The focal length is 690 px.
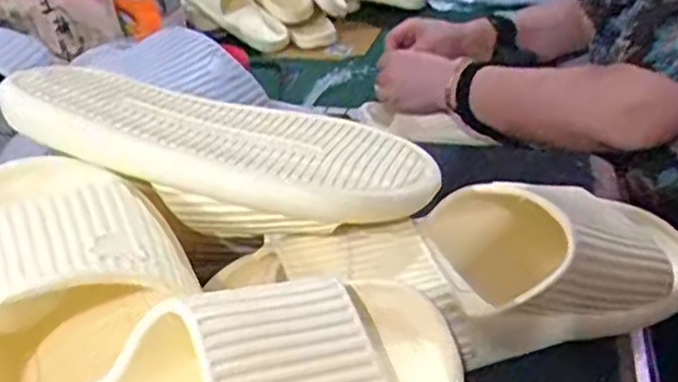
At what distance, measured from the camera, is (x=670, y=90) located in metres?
0.63

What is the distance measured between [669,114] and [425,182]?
41.2 cm

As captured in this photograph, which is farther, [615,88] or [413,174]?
[615,88]

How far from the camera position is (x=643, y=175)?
747mm

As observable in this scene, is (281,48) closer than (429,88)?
No

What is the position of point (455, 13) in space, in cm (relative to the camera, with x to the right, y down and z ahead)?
(27.1, -41.5, 159.6)

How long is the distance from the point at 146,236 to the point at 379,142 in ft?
0.50

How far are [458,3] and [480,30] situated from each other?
0.60 meters

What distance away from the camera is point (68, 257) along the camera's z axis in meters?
0.29

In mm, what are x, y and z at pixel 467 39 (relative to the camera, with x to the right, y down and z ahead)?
(195, -232, 1045)

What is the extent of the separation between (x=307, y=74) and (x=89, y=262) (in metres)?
0.93

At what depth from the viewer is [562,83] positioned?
0.71m

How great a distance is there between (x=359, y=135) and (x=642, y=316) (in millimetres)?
188

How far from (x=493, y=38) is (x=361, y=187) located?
729 mm

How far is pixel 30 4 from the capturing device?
0.79 metres

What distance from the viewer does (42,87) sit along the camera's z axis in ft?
1.30

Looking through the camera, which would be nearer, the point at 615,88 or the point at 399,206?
the point at 399,206

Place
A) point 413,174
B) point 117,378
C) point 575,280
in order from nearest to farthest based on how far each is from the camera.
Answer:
point 117,378, point 575,280, point 413,174

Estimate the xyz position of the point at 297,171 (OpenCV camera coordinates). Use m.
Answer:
(-0.022, -0.010, 0.362)

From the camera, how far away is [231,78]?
0.53 meters

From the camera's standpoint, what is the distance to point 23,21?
808 mm

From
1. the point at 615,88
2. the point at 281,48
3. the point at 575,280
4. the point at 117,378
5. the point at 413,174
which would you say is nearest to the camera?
the point at 117,378

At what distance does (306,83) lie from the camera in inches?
46.24
